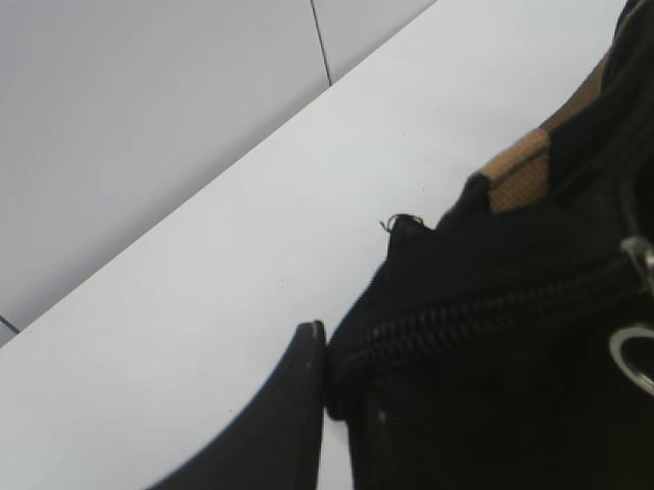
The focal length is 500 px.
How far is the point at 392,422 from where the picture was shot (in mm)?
77

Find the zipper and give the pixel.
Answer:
(492, 312)

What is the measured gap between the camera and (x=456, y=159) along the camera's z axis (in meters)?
0.438

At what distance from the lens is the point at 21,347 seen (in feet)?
1.278

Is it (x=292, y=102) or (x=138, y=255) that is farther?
(x=292, y=102)

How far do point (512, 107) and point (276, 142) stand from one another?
0.231 meters

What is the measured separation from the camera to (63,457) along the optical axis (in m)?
0.315

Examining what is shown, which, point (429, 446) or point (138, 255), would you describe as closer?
point (429, 446)

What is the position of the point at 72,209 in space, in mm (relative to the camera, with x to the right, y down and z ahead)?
(-213, -16, 423)

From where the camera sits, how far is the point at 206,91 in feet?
1.559

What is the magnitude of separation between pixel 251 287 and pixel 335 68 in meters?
0.321

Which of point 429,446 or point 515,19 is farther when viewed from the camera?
point 515,19

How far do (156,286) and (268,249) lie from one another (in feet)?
0.309

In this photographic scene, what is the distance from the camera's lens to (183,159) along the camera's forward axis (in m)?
0.485

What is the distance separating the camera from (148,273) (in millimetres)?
421

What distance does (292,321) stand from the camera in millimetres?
353

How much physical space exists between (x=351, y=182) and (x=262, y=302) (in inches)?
5.58

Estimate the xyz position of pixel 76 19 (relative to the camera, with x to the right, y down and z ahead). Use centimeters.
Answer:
(-18.2, -15.2, 36.8)

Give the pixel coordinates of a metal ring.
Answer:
[636, 353]
